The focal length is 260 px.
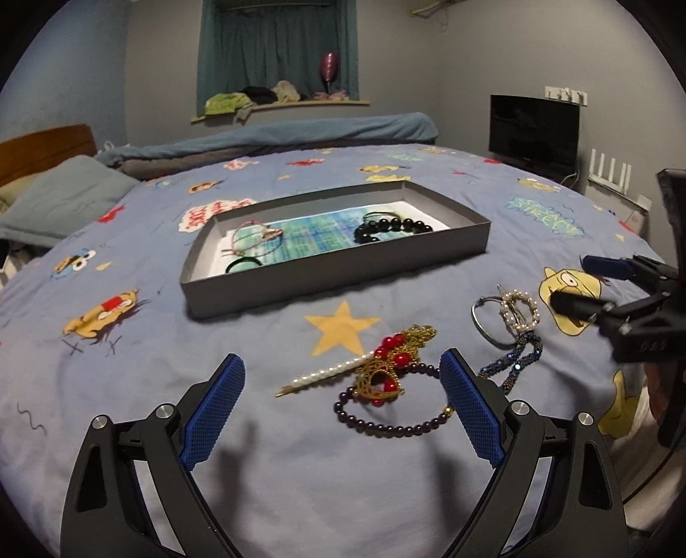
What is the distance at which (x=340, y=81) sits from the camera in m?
2.145

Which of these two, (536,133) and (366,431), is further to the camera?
(536,133)

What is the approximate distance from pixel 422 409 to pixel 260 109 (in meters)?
2.480

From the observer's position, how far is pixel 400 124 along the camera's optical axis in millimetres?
1190

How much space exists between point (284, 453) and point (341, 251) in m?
0.145

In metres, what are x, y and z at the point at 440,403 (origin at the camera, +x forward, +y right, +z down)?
(0.142, 0.059, 0.073)

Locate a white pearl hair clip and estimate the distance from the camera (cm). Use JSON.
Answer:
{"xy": [330, 371], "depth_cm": 15.5}

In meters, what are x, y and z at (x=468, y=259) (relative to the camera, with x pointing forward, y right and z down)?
(0.240, 0.125, -0.023)

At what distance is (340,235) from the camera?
0.313 meters

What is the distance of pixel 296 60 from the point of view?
2.100 meters

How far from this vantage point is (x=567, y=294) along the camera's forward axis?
5.03 inches

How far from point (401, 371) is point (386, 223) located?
197 mm

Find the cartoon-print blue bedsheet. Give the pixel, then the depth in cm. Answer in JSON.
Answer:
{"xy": [150, 365], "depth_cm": 14.6}

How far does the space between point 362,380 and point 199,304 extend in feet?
0.448

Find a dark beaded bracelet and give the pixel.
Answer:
(386,429)

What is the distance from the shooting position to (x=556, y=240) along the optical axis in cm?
27.5

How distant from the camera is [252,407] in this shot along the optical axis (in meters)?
0.136

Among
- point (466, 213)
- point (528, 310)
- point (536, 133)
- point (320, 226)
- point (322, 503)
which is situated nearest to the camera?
point (322, 503)

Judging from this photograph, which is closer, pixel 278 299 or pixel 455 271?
pixel 278 299

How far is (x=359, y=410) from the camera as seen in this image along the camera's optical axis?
14.2 cm
